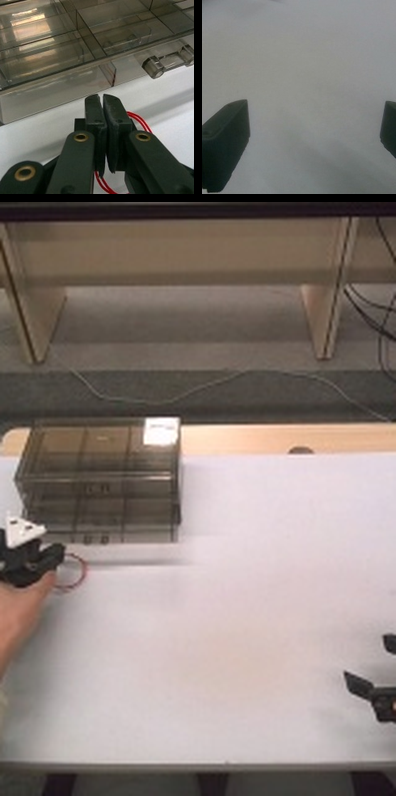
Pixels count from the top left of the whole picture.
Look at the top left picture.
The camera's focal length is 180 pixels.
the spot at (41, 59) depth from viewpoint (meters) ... 0.172
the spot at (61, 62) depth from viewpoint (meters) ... 0.170
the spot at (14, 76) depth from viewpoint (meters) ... 0.157
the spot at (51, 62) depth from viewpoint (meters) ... 0.170
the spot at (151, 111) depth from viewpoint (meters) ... 0.147
